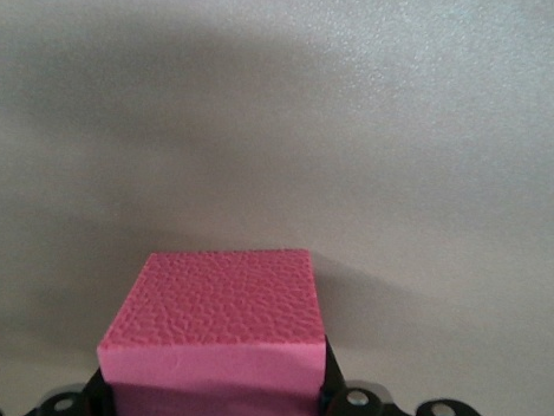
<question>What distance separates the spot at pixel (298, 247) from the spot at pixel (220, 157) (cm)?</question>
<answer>4.3</answer>
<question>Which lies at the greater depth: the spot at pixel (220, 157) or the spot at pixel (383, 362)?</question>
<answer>spot at pixel (383, 362)</answer>
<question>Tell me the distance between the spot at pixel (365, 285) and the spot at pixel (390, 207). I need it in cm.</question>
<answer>3.2</answer>
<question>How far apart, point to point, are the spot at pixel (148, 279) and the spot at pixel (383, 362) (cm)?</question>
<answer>9.8</answer>
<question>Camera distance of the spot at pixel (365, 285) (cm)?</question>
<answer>17.4</answer>
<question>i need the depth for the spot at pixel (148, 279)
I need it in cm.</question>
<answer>15.2</answer>
